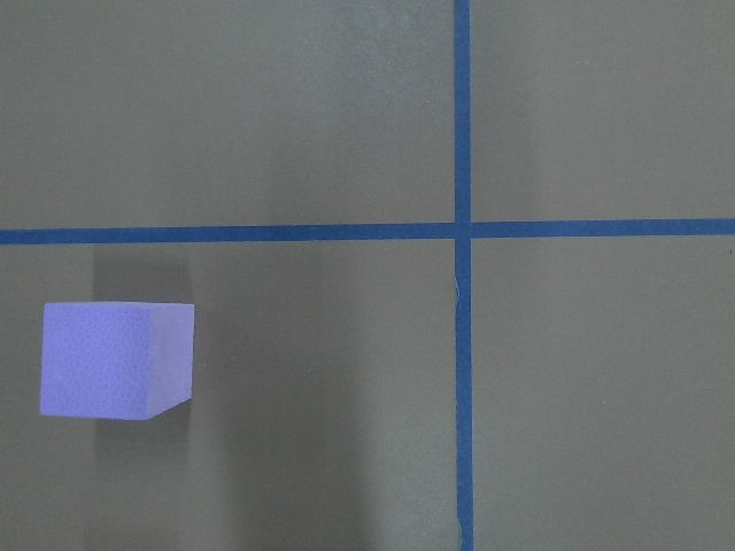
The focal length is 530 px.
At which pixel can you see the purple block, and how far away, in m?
[115, 358], 0.284 m

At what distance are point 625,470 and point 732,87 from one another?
0.247m

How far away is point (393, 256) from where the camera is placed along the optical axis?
1.106 feet

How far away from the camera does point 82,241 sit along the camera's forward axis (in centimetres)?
34.8

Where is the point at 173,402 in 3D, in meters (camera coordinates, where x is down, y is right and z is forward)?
(0.077, -0.115, 0.315)

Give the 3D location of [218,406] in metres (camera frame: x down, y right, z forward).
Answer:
(0.086, -0.096, 0.342)

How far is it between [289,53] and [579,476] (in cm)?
32.5

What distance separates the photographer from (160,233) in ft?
1.133

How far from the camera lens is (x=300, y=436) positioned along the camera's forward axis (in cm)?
33.9

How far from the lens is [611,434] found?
0.329 metres

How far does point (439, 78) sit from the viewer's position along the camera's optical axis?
33.7 centimetres

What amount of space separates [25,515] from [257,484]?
0.516 ft

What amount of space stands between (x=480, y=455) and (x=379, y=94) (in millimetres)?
238

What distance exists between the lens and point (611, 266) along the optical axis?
330 millimetres

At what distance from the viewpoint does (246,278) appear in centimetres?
34.2
